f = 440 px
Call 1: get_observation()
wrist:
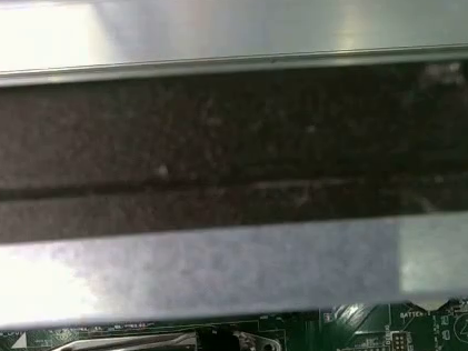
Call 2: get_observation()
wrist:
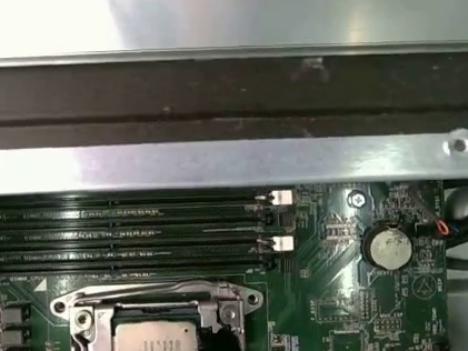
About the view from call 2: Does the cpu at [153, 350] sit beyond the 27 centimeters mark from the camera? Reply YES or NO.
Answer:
NO.
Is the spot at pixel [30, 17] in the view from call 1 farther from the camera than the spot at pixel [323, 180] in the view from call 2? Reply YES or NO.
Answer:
YES.
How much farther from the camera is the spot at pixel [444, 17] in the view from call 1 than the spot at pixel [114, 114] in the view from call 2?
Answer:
16.2 centimeters.
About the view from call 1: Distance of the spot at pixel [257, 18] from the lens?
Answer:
21.5 centimeters.
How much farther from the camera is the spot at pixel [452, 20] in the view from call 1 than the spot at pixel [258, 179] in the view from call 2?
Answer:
15.9 centimeters.
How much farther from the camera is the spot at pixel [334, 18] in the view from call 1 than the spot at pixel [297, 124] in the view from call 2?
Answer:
15.3 centimeters.
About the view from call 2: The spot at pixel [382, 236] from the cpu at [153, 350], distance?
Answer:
12.1 centimeters.
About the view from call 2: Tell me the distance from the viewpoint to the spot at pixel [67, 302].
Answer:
20.4 centimeters.
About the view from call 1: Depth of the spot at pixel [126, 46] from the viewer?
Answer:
20.9 centimeters.
